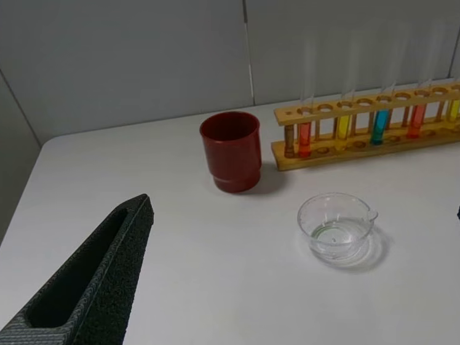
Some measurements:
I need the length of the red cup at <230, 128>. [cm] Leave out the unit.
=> 11.2
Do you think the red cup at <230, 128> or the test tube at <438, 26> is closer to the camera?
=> red cup
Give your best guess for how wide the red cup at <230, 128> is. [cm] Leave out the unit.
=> 7.3
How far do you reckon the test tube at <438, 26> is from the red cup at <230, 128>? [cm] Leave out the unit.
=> 43.4
